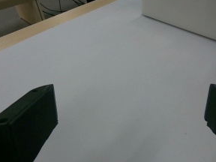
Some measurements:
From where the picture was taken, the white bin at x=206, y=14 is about thirty centimetres away.
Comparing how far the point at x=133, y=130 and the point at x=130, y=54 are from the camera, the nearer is the point at x=133, y=130.
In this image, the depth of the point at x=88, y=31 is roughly thirty-eight centimetres.
